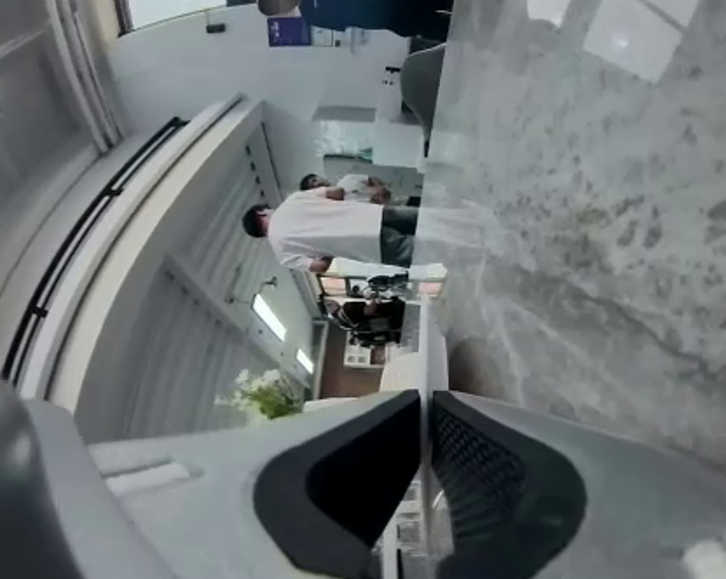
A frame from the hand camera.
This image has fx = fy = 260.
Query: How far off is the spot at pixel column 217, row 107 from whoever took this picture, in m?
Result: It's about 2.32m away.
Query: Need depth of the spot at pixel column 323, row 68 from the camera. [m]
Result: Estimated at 2.24m.
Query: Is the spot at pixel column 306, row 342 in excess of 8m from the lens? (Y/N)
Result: N
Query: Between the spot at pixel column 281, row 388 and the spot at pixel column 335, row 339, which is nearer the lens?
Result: The nearer one is the spot at pixel column 281, row 388.
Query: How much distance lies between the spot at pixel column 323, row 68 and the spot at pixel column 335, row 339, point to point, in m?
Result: Straight line: 4.40m.
